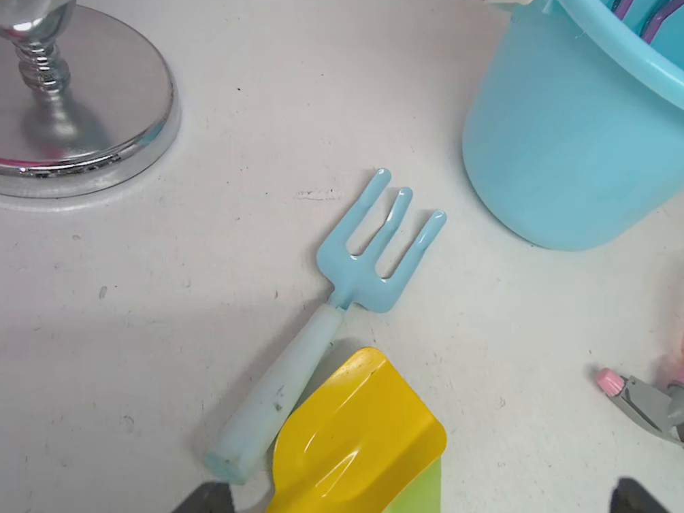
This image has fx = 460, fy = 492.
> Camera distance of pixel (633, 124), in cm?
25.2 centimetres
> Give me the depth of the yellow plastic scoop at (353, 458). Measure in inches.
10.4 inches
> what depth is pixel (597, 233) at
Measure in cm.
34.8 centimetres
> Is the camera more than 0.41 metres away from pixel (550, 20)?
no
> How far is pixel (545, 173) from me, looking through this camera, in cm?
31.3 centimetres
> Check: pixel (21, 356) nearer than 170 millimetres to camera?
no
